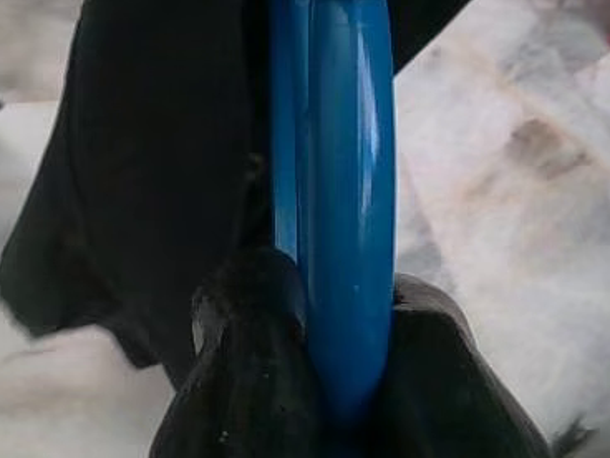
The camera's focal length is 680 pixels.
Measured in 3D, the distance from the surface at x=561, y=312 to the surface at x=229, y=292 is 895 millimetres.
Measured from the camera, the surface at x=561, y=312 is 899 millimetres away.
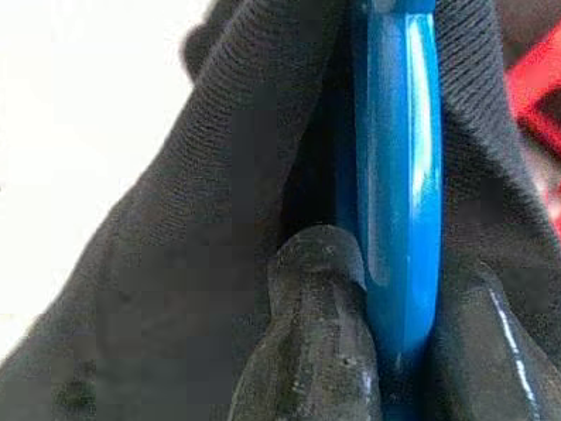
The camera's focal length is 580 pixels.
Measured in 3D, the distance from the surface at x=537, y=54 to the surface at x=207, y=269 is 968 millimetres.
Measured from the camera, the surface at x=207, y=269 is 133 millimetres away.
